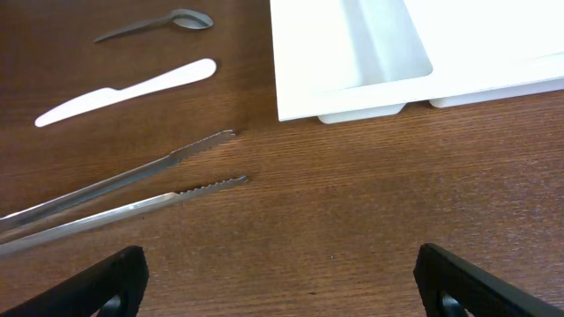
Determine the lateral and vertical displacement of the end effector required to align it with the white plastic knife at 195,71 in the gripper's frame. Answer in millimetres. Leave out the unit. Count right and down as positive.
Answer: (-79, -30)
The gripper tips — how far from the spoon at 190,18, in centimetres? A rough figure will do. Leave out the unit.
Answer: 28
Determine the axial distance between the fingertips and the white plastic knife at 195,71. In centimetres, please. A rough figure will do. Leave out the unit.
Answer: 19
